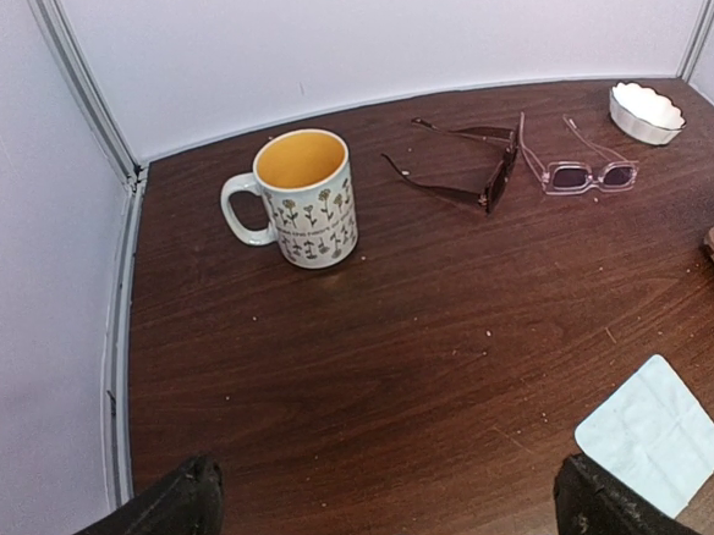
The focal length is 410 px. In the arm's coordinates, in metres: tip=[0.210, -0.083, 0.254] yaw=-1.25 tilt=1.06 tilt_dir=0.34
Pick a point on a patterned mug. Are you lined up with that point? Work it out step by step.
Patterned mug: pixel (298, 175)
Where the gripper would land if lowered vertically: (399, 518)
Offset right in the picture ≈ -0.099 m
Offset up in the picture ≈ 0.307 m
Picture right, in the arm's axes = (cos(yaw), sin(yaw)) = (cos(-1.25), sin(-1.25)) = (0.315, -0.949)
Picture up, in the arm's axes = (-sin(yaw), cos(yaw)) = (0.949, 0.315)
Move = offset right · picture right + offset up · picture up = -0.099 · (0.315, -0.949) + 0.307 · (0.949, 0.315) = (0.260, 0.191) m
New position = tip + move = (0.210, -0.083) + (0.260, 0.191) = (0.470, 0.108) m
Distance to move = √(0.260² + 0.191²) = 0.323 m
Lined up (within 0.02 m)? 0.323 ≥ 0.02, so no
